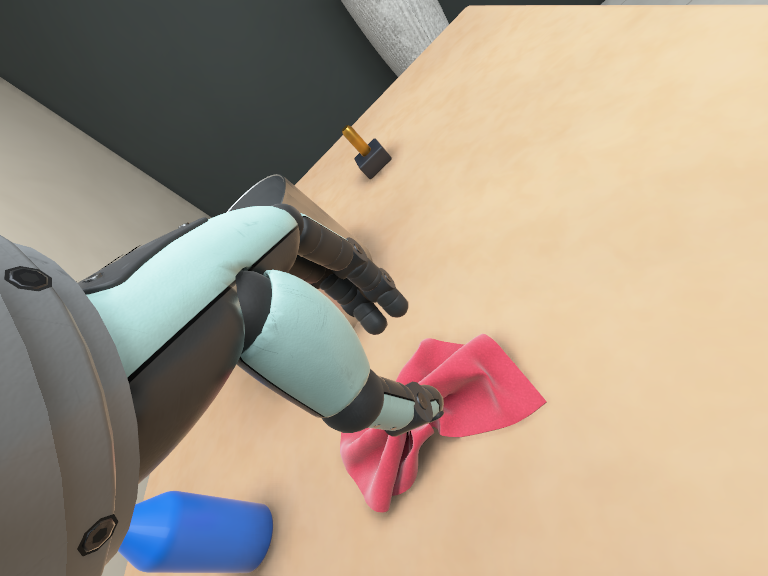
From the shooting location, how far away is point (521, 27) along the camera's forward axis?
617mm

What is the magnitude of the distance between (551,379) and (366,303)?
7.88 inches

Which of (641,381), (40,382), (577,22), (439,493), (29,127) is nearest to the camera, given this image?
(40,382)

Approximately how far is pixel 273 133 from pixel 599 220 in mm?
1820

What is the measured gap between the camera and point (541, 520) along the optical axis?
24.6 cm

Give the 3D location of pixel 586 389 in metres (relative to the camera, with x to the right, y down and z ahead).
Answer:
(0.155, 0.078, 0.269)

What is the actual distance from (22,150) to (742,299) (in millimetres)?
1937

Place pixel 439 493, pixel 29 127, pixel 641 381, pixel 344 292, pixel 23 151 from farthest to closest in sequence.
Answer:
1. pixel 29 127
2. pixel 23 151
3. pixel 439 493
4. pixel 641 381
5. pixel 344 292

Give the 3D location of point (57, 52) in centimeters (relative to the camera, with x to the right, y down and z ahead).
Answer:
(-132.9, -95.8, 143.0)

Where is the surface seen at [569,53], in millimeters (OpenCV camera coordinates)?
(260, -329, 492)

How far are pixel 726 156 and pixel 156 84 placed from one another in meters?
1.993

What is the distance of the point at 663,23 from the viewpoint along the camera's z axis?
407mm

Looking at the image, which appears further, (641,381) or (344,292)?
(641,381)

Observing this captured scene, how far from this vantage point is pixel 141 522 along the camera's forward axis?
31.9 centimetres

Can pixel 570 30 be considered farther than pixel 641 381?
Yes

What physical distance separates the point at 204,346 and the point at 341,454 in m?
0.360

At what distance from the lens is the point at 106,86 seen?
1.532m

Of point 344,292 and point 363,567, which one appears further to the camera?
point 363,567

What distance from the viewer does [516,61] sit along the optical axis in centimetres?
57.1

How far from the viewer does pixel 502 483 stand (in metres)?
0.273

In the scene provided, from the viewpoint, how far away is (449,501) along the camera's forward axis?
292mm

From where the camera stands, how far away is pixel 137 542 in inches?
12.32

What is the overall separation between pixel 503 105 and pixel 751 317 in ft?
1.402
